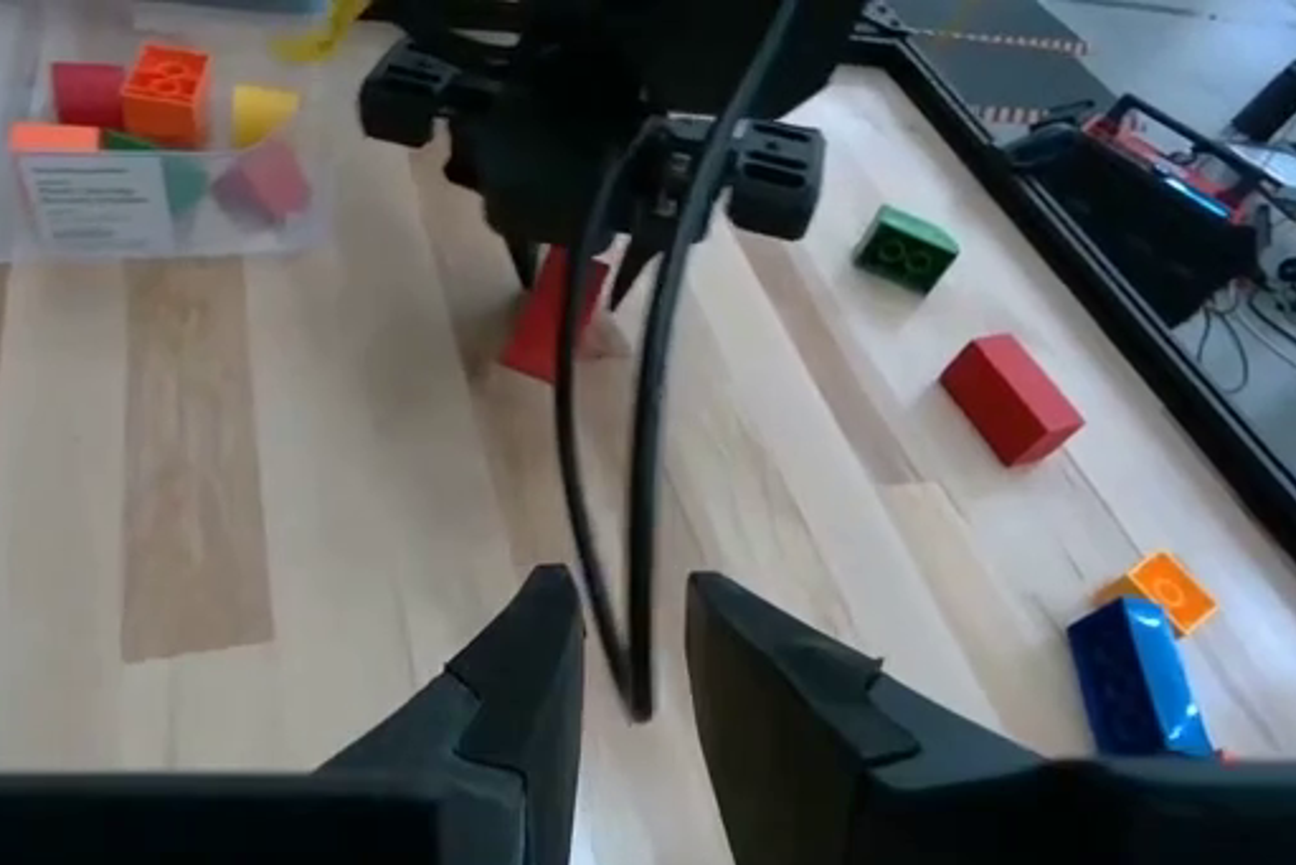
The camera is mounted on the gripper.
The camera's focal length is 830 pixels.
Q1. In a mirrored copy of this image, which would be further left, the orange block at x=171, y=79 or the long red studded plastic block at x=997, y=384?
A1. the long red studded plastic block

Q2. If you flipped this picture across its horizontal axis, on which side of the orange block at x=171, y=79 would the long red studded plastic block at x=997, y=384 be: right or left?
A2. right

